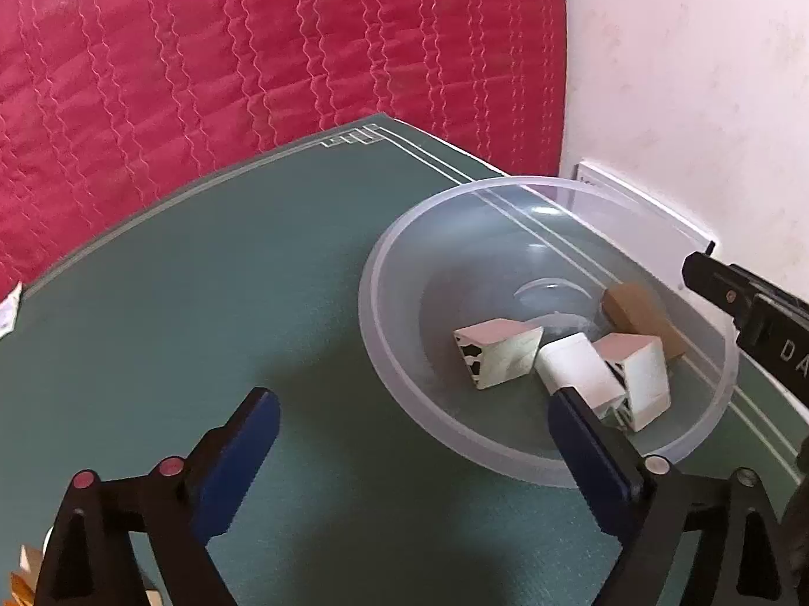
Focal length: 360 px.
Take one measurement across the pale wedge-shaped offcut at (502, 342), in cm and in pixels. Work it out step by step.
Physical size ≈ 3.2 cm
Edge pixels: (494, 319), (514, 378)
Size in the image = √((514 - 494)² + (378 - 319)²) = 62 px
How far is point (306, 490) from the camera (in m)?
0.15
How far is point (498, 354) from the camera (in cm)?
16.2
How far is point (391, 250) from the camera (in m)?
0.21
